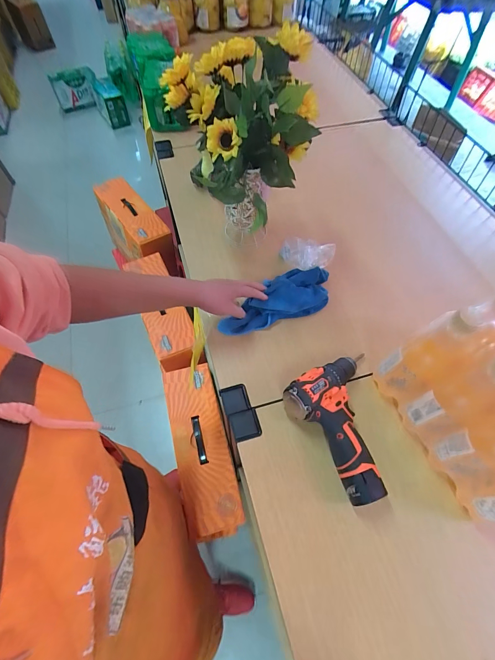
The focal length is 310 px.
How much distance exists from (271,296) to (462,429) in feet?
1.21

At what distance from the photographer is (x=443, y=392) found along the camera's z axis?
0.43 meters

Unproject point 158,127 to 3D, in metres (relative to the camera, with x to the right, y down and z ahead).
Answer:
(-0.274, -0.625, 0.962)

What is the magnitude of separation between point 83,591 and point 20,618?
0.04m

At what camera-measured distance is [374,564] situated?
17.12 inches

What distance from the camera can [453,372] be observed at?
409 millimetres

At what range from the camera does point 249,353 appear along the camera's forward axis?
59.9 cm

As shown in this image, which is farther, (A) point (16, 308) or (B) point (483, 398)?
(B) point (483, 398)

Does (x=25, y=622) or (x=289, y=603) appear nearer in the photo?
(x=25, y=622)

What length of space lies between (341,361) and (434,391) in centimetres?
15.0

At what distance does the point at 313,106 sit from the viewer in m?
0.46

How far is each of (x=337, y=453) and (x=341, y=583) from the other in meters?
0.16

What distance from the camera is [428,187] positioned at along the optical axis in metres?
0.90

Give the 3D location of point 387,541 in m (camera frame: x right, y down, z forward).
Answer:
(0.201, 0.304, 0.450)

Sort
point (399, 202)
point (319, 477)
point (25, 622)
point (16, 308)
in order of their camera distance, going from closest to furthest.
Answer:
point (25, 622)
point (16, 308)
point (319, 477)
point (399, 202)

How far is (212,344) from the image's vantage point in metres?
0.61

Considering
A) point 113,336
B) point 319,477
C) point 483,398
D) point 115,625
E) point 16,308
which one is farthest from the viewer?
point 113,336

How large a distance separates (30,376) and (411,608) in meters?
0.54

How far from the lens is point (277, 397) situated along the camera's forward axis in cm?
54.7

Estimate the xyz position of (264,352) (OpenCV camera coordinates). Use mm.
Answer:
(32, 44, 597)

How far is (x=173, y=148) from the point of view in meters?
0.91

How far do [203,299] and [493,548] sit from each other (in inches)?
22.29
